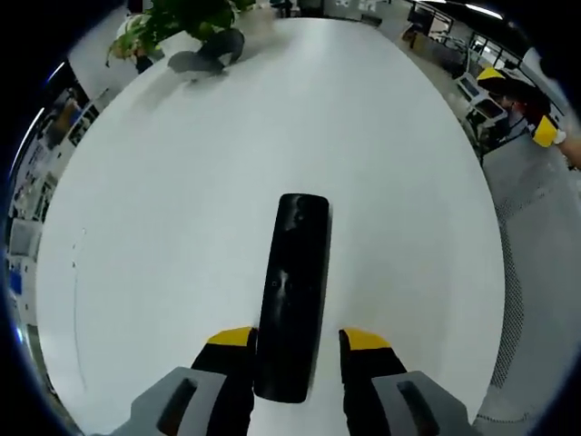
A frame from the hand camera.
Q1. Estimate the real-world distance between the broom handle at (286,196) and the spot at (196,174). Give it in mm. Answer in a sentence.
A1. I don't see the broom handle anywhere in the frame.

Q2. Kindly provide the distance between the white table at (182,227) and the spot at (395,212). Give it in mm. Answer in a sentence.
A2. The 3D distance between the white table at (182,227) and the spot at (395,212) comes to 186 mm.

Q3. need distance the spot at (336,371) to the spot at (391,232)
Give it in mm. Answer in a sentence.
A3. A straight line from the spot at (336,371) to the spot at (391,232) would be 116 mm long.

